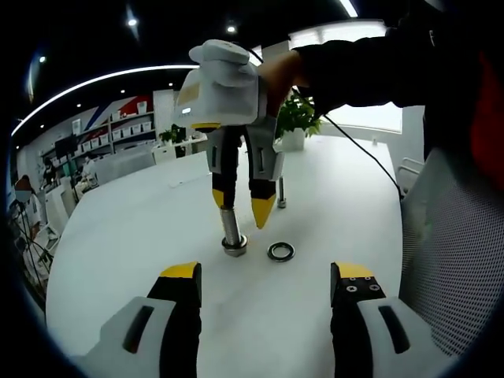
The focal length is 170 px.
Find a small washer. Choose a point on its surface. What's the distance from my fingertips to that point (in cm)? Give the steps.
Where the fingertips would meet: pixel (265, 270), depth ~ 11.6 cm
Small washer: pixel (280, 244), depth ~ 21.8 cm
Forward = object depth - fingertip depth = 21.8 - 11.6 = 10.2 cm
Right of the fingertips ~ 2.4 cm
Down from the fingertips ~ 1.2 cm
Straight-line distance = sqrt(forward**2 + right**2 + down**2) = sqrt(10.2**2 + 2.4**2 + 1.2**2) = 10.5 cm
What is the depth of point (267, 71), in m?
0.142
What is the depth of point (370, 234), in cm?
21.4
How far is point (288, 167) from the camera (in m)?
0.585
